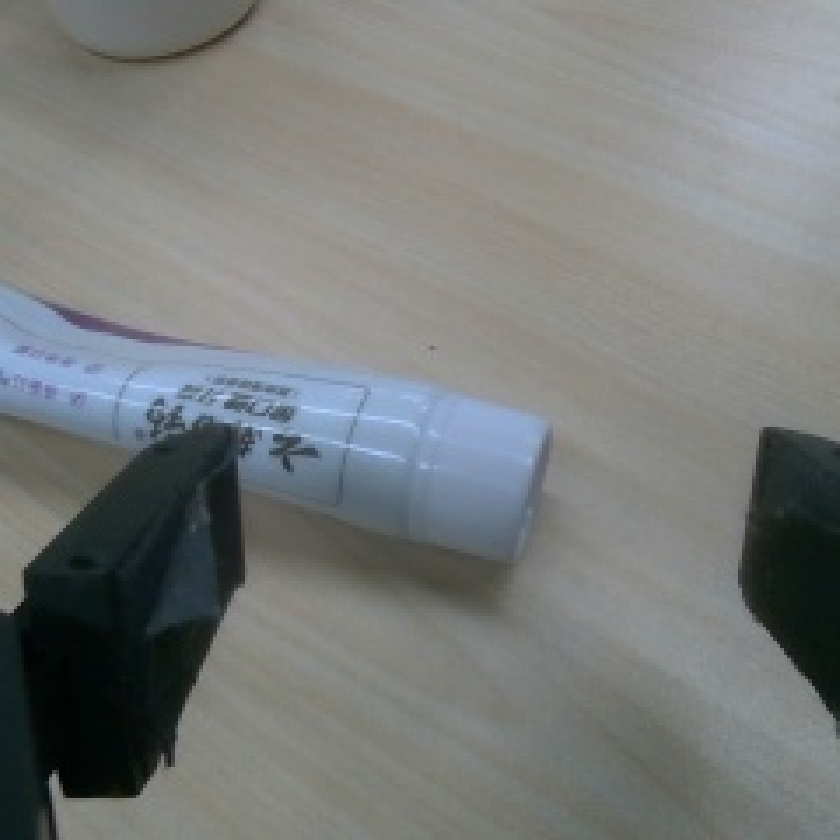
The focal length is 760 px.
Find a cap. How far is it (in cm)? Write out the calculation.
Position in the image: (488, 442)
Opposite edges: (460, 551), (496, 408)
Apparent span = √((496 − 460)² + (551 − 408)²) = 147 px
True span ≈ 2.6 cm
Distance from the camera = focal length × true span ÷ apparent span = 760 × 2.6 ÷ 147 = 13.4 cm
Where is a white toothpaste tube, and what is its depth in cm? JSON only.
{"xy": [400, 456], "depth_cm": 13.1}
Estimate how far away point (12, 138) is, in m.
0.233
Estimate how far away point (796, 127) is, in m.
0.205
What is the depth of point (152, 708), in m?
0.068
